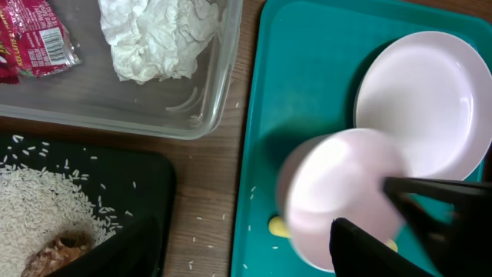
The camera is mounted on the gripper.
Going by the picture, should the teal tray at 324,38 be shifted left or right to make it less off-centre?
left

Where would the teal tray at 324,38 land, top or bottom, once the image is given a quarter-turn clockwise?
bottom

